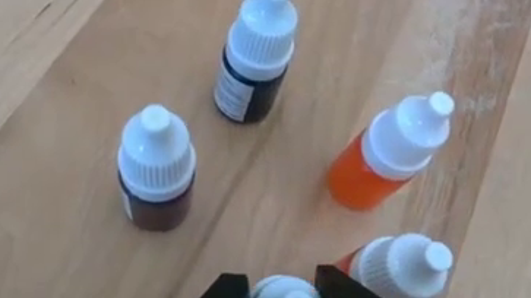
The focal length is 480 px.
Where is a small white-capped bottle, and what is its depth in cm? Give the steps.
Pixel: (259, 40)
Edge pixels: (227, 41), (290, 59)
Size in pixels = √((290 - 227)² + (59 - 41)²) = 66 px
Real size ≈ 1.7 cm
Depth = focal length × real size / size in pixels = 480 × 1.7 / 66 = 12.4 cm
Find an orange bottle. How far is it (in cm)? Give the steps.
Pixel: (389, 151)
Edge pixels: (370, 126), (418, 173)
Size in pixels = √((418 - 370)² + (173 - 126)²) = 67 px
Real size ≈ 1.7 cm
Depth = focal length × real size / size in pixels = 480 × 1.7 / 67 = 12.2 cm
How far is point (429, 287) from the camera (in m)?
0.099
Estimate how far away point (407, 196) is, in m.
0.151
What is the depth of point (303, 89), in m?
0.158
